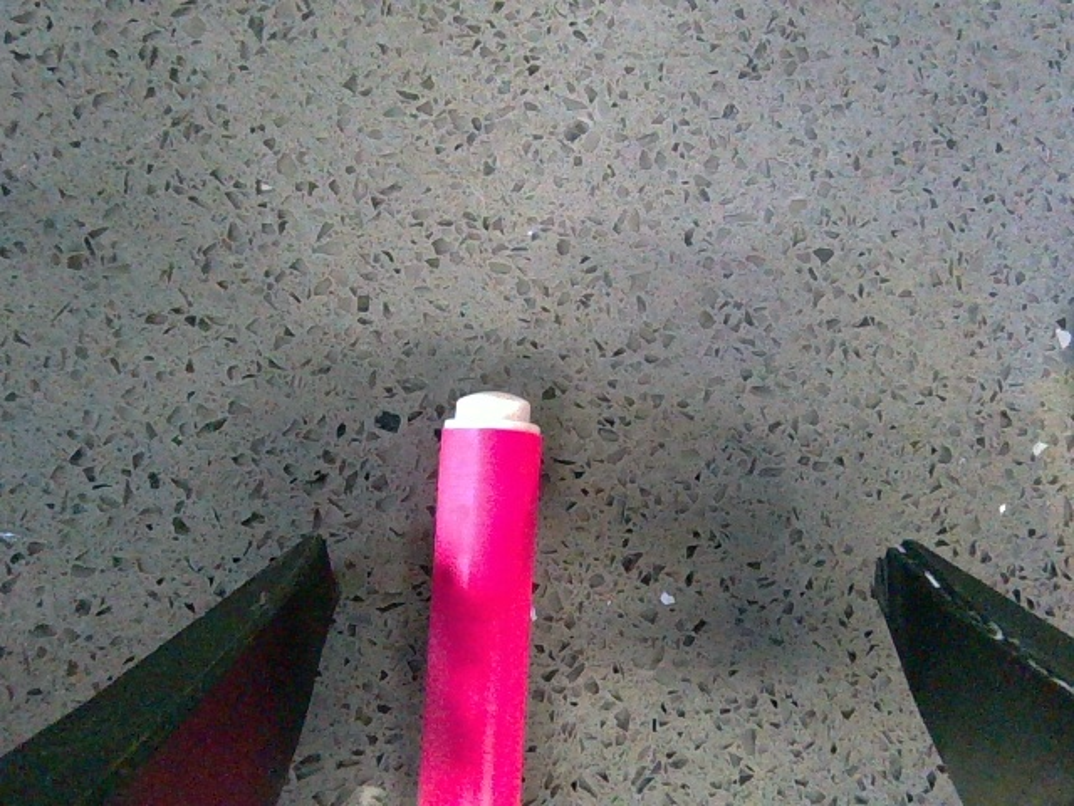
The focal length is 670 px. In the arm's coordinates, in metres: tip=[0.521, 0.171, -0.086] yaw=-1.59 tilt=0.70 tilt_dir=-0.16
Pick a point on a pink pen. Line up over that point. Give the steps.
Pink pen: at (490, 445)
Going straight down, the gripper lands at: (574, 556)
Gap right in the image: about -0.015 m
Gap up in the image: about 0.016 m
Image right, in the arm's axes = (cos(yaw), sin(yaw)) = (cos(-1.59), sin(-1.59)) = (-0.019, -1.000)
Image up, in the arm's axes = (-sin(yaw), cos(yaw)) = (1.000, -0.019)
Move = gap right * image right + gap up * image up = -0.015 * (-0.019, -1.000) + 0.016 * (1.000, -0.019) = (0.016, 0.015) m
New position = tip + move = (0.521, 0.171) + (0.016, 0.015) = (0.537, 0.186) m
Distance to move = sqrt(0.016^2 + 0.015^2) = 0.022 m
Lined up before moving (within 0.02 m)? 0.022 >= 0.02, so no
